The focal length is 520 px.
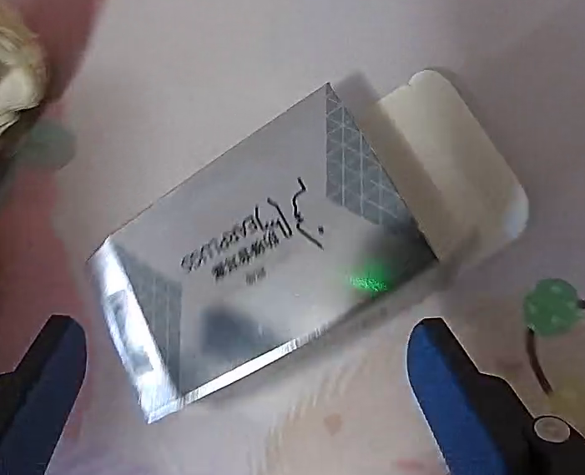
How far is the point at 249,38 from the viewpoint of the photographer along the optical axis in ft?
0.583

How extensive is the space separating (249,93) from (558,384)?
0.141 m

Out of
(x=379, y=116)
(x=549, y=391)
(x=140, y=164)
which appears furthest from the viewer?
(x=140, y=164)

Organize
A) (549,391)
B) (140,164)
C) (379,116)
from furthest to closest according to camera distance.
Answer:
(140,164) → (379,116) → (549,391)

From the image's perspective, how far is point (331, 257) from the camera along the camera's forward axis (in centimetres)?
13.9

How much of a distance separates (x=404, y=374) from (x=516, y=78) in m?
0.099

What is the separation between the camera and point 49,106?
0.205 metres

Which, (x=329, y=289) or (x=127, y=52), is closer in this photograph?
(x=329, y=289)

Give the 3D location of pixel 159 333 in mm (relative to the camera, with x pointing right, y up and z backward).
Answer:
(-40, -30, -153)

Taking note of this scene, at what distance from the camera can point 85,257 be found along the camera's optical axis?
0.191 metres

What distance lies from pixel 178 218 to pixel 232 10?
8.5 centimetres

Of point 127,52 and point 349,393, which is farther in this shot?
point 127,52

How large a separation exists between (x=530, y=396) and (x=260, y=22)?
0.157 meters

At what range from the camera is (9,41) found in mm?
167

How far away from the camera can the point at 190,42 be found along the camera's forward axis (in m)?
0.185

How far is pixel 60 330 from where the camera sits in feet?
0.334

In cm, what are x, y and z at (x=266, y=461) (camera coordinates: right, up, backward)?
(-0.7, -7.6, -16.2)

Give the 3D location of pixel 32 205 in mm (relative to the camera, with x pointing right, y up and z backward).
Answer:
(-112, 12, -202)

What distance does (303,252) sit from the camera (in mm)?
141

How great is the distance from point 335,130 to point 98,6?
13.7 centimetres

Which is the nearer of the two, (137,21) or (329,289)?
(329,289)

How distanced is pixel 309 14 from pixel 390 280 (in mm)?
99

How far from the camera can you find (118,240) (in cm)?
16.2
